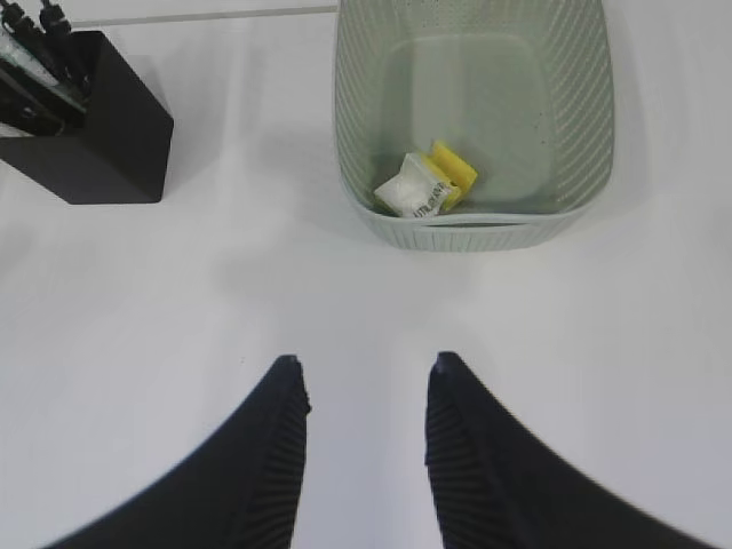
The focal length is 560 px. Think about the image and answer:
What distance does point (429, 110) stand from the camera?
42.0 centimetres

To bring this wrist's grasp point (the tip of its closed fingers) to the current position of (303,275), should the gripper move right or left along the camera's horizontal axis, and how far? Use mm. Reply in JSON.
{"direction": "left", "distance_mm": 44}

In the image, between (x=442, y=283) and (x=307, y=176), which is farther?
(x=307, y=176)

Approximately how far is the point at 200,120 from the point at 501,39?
0.24m

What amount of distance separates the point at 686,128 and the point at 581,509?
39.9 centimetres

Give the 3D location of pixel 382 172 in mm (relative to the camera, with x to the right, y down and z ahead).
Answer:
(10, -58, 406)

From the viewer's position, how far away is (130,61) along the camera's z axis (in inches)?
18.41

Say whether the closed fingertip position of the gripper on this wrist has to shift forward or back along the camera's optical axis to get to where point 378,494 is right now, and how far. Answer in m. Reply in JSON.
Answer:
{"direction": "forward", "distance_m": 0.220}

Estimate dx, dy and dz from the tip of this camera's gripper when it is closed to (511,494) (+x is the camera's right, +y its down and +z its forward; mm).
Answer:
(19, 4, -52)

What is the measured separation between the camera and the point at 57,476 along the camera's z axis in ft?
1.20

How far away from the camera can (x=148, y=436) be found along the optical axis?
0.37 meters

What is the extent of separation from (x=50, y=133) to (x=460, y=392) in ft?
1.23

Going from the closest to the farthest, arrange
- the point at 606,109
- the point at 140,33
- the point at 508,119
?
the point at 606,109 < the point at 508,119 < the point at 140,33

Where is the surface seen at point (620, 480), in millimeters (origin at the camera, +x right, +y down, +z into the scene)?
(147, 133, 330)

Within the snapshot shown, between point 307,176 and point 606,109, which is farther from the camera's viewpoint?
point 307,176

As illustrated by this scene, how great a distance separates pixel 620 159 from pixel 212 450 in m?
0.38

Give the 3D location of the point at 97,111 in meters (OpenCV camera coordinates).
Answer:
(-0.162, -0.085, 0.340)

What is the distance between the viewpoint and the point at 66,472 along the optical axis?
0.37m

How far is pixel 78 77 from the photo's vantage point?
36.9 centimetres

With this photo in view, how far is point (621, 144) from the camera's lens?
39.5cm

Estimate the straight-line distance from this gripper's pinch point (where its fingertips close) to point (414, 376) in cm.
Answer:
24.8

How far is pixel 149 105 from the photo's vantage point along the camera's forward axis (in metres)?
0.40

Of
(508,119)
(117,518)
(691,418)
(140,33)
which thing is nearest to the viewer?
(117,518)

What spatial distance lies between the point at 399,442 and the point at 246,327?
12.7 cm

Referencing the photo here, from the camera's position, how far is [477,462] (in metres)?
0.08

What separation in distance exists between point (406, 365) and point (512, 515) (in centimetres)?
30.2

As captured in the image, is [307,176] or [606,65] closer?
[606,65]
